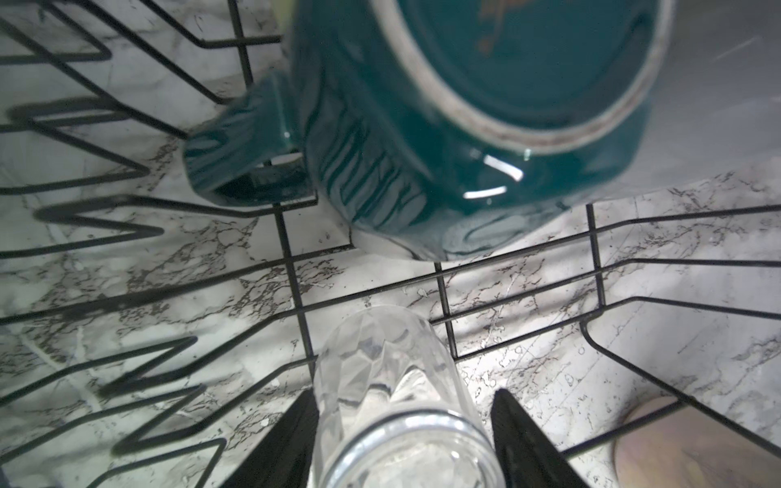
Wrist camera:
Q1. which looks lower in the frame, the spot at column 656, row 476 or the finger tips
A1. In the frame, the spot at column 656, row 476 appears lower than the finger tips.

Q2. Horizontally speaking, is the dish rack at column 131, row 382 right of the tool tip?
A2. nope

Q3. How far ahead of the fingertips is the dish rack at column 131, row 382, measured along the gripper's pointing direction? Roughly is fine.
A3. 0.05 m ahead.

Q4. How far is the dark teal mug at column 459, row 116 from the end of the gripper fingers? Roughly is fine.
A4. About 0.09 m.

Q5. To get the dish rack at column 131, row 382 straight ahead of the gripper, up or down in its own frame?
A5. Shift down.

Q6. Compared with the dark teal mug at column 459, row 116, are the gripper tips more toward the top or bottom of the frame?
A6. The gripper tips are closer to the bottom edge than the dark teal mug at column 459, row 116.

